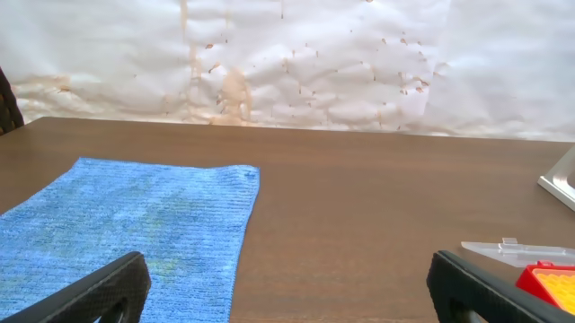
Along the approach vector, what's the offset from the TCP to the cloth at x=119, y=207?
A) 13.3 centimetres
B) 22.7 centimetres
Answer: B
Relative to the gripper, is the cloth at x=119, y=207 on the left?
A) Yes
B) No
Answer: A
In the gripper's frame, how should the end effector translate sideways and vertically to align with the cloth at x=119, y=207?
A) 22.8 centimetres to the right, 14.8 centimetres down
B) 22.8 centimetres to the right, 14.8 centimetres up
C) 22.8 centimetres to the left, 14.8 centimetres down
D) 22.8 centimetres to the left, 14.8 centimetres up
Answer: C
